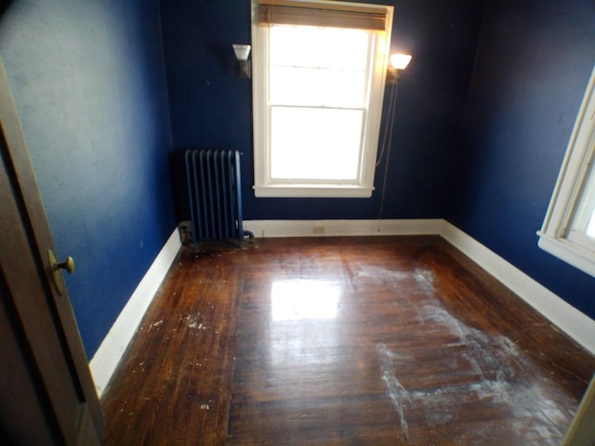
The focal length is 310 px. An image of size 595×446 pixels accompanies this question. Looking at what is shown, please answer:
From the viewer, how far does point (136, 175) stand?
220 centimetres

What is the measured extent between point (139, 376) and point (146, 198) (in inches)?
50.2

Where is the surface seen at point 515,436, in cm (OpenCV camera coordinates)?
(103, 101, 145)

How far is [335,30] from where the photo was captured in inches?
113

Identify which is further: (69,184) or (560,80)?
(560,80)

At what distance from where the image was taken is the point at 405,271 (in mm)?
2857

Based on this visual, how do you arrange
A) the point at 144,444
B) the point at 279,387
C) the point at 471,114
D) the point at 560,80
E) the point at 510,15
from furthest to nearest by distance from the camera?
the point at 471,114, the point at 510,15, the point at 560,80, the point at 279,387, the point at 144,444

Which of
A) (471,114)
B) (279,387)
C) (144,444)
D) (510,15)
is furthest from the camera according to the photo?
(471,114)

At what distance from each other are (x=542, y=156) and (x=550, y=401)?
5.57 feet

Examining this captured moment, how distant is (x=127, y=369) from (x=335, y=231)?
2437 millimetres

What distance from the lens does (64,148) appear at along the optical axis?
1371mm

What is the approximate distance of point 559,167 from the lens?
7.23 ft

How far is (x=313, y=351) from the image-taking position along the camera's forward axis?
1912 millimetres

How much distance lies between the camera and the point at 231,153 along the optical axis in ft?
9.75

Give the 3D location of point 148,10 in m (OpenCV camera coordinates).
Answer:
(-1.19, -1.69, 2.46)

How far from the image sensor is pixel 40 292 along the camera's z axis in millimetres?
845

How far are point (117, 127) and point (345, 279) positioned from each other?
2.05m

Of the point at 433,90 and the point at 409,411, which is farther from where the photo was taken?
the point at 433,90

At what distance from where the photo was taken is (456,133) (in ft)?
11.1

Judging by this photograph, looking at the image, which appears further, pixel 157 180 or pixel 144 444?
pixel 157 180

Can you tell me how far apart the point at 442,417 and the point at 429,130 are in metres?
2.76

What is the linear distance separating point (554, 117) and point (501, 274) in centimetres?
132

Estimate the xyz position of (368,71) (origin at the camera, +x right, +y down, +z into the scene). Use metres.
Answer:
(0.71, -1.51, 3.06)
